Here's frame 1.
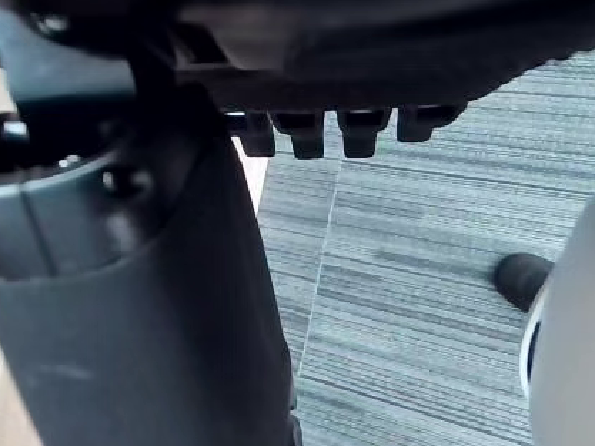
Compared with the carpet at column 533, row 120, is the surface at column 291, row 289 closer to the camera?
no
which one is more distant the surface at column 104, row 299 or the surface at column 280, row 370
the surface at column 280, row 370
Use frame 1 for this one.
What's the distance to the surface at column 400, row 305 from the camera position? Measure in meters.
0.580 m
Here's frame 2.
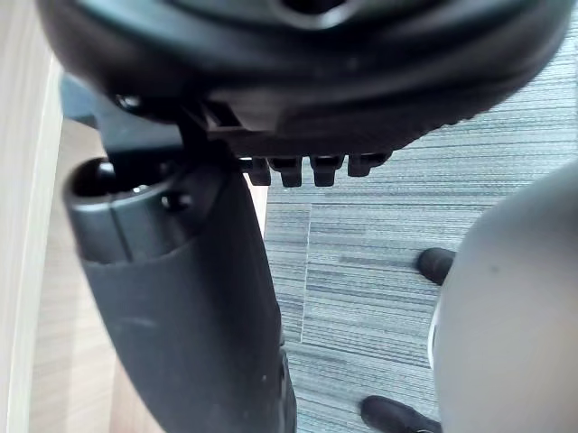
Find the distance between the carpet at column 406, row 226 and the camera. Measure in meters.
0.557 m
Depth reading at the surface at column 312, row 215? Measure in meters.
0.625 m
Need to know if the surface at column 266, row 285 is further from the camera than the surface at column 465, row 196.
no
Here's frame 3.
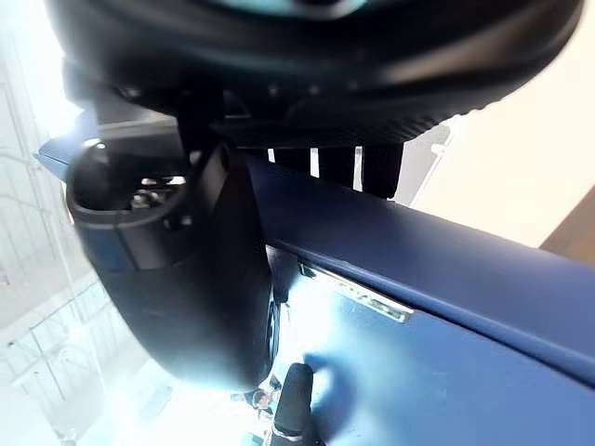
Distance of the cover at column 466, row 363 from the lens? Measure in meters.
0.074 m
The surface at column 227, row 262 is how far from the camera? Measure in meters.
0.055 m
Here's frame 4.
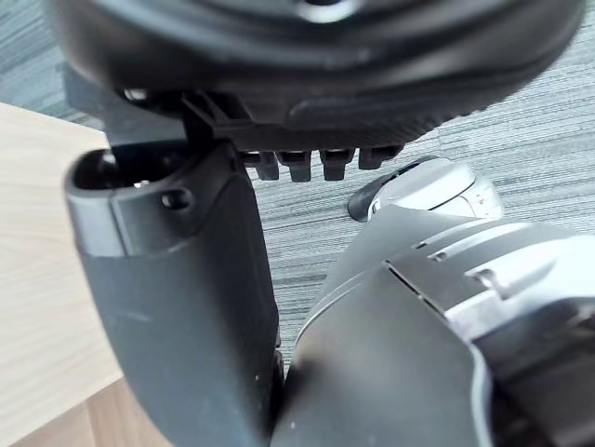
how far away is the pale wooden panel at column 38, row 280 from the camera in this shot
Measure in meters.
0.375 m
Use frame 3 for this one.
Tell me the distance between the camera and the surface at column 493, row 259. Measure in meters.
0.072 m
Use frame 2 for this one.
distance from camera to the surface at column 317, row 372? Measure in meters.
0.584 m
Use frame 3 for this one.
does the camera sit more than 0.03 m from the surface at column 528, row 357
yes
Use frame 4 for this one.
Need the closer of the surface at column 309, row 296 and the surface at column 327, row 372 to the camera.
the surface at column 327, row 372
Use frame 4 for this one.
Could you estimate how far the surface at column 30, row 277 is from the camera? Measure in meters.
0.367 m
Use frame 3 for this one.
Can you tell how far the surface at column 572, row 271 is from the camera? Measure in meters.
0.074 m
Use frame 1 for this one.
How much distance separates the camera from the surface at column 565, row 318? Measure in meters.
0.125 m
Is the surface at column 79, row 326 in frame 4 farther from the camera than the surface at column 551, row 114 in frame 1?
no
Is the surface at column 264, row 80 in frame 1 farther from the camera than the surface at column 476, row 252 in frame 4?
no
